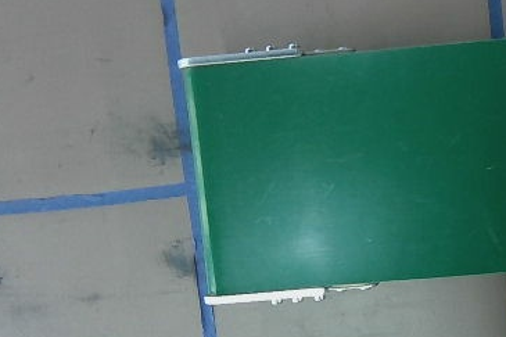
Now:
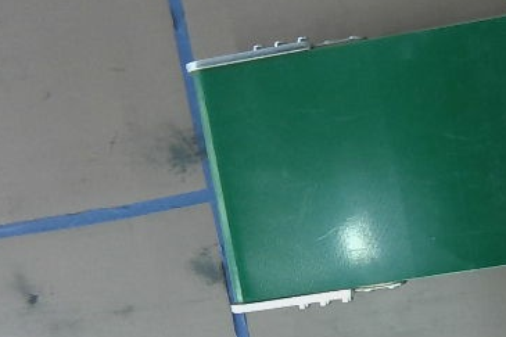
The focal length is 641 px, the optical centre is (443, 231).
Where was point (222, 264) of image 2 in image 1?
[194, 257]
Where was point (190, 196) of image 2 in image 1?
[167, 188]
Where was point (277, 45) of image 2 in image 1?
[269, 49]
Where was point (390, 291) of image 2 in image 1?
[360, 293]
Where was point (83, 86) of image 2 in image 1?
[68, 74]
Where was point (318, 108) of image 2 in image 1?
[304, 113]
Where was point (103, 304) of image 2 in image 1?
[69, 290]
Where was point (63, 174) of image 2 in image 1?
[39, 158]
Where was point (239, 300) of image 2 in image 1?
[212, 292]
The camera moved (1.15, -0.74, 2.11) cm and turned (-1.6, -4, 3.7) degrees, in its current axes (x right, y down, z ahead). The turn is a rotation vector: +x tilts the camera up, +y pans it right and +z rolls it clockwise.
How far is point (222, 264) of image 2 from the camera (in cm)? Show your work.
Same point in image 1: (194, 257)
Lens distortion: small
With the camera's turn undone = (194, 257) rotated by (1.6, 4, -3.7) degrees = (246, 253)
Parallax in x = 246 - 222 = 24 px
Pixels from centre = 246 - 443 = -197 px
Depth = (focal length × move right - pixels from centre × move ahead) / parallax = (641 × 1.15 - (-197) × 2.11) / 24 = (737.15 - (-415.67)) / 24 = 1152.82 / 24 = 48.0 cm
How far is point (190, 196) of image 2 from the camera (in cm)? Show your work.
Same point in image 1: (167, 188)
Lens distortion: small
With the camera's turn undone = (167, 188) rotated by (1.6, 4, -3.7) degrees = (215, 187)
Parallax in x = 215 - 190 = 25 px
Pixels from centre = 215 - 443 = -228 px
Depth = (focal length × move right - pixels from centre × move ahead) / parallax = (641 × 1.15 - (-228) × 2.11) / 25 = (737.15 - (-481.08)) / 25 = 1218.23 / 25 = 48.7 cm
